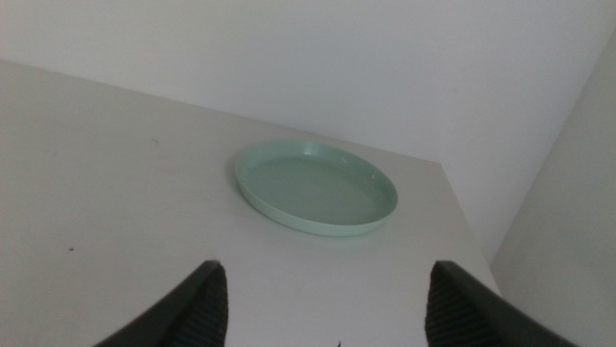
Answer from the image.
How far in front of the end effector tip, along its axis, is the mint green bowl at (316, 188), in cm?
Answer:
I'd say 37.1 cm.
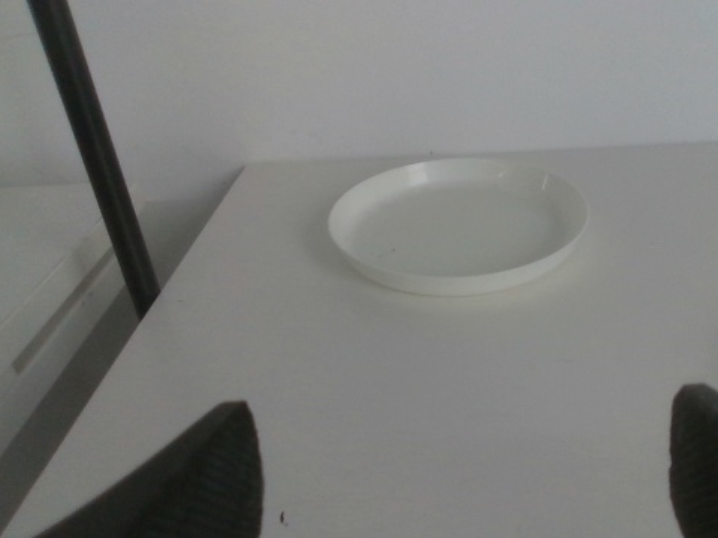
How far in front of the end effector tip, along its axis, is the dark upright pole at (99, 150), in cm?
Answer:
I'd say 30.3 cm.
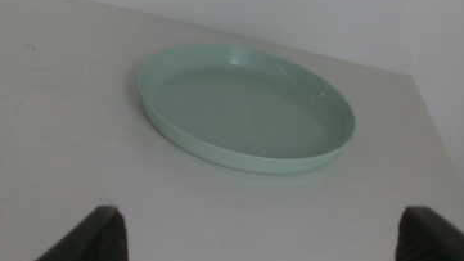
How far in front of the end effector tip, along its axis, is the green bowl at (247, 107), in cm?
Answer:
I'd say 37.6 cm.
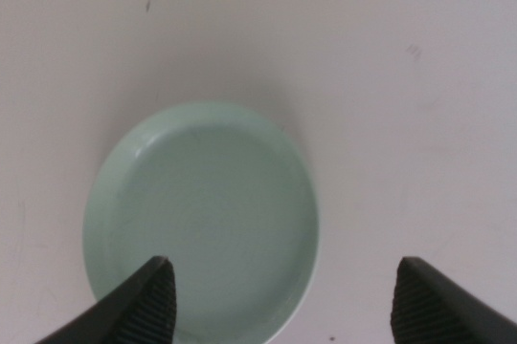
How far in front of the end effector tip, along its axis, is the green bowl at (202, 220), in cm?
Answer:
I'd say 19.0 cm.
